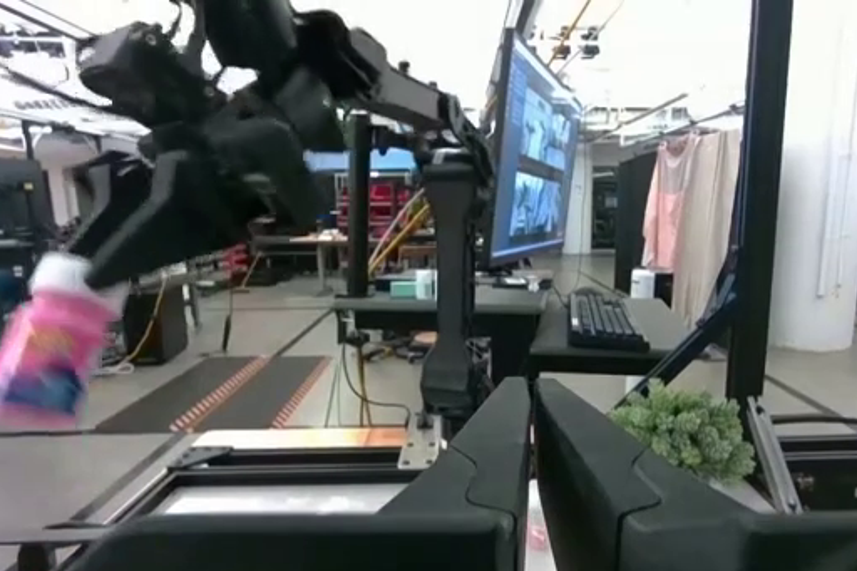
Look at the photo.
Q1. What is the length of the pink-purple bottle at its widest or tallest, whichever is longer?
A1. Approximately 8.1 cm.

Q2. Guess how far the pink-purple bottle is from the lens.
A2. Approximately 25.4 cm.

